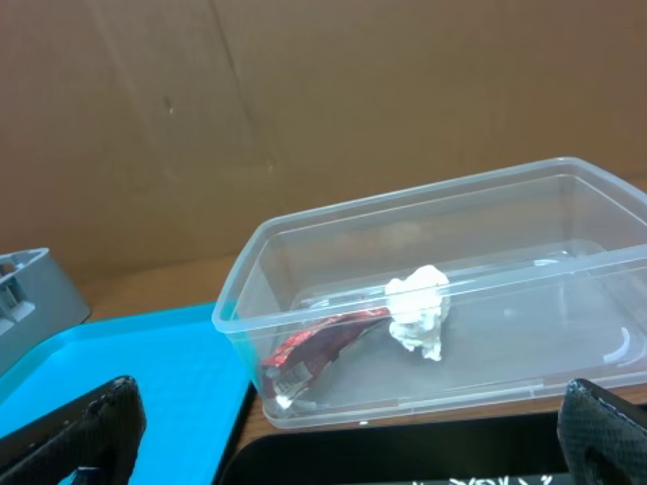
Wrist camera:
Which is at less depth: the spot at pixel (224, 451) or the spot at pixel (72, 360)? The spot at pixel (224, 451)
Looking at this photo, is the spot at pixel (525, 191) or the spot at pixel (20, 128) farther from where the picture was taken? The spot at pixel (20, 128)
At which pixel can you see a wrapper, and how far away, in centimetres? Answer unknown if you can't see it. (328, 342), 29.6 cm
